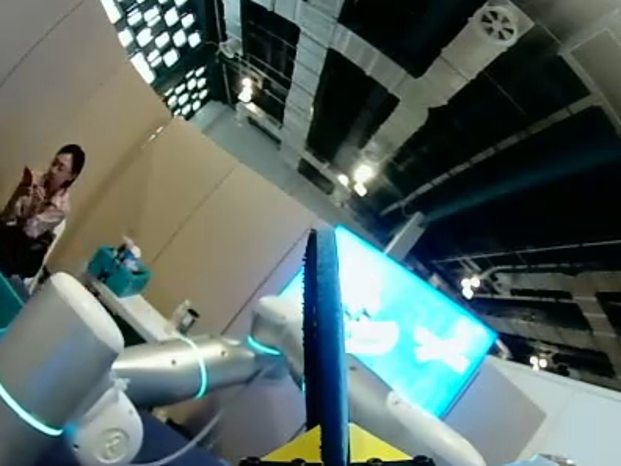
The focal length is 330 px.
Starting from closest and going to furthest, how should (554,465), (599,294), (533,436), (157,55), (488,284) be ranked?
(554,465), (533,436), (599,294), (157,55), (488,284)

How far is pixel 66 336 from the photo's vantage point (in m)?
0.20

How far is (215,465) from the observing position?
0.82 m

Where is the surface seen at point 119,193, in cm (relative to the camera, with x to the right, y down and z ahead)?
(-150.3, -37.4, 232.0)

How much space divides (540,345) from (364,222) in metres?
5.72

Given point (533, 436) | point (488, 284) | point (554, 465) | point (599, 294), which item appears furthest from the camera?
point (488, 284)

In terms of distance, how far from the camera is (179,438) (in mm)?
829

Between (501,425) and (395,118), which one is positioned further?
(395,118)

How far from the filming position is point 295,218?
2.25 metres

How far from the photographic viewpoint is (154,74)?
6168 mm

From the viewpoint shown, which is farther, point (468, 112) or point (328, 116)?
point (328, 116)

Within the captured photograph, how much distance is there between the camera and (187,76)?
7131 mm

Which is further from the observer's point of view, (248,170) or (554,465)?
(248,170)

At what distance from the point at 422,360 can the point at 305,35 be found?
5.63 m

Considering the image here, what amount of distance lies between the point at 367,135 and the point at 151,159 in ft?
16.33

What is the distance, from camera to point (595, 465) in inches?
41.63

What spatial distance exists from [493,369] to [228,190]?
232.3cm

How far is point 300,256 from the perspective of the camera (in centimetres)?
214.9

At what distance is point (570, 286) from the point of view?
16.255 ft

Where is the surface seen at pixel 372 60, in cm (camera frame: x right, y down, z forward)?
(88.6, -277.5, 469.5)

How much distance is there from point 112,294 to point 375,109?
542.5cm

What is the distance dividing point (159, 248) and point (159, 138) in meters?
0.96

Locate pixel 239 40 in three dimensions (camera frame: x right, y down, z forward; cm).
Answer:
(-165.0, -438.4, 643.0)
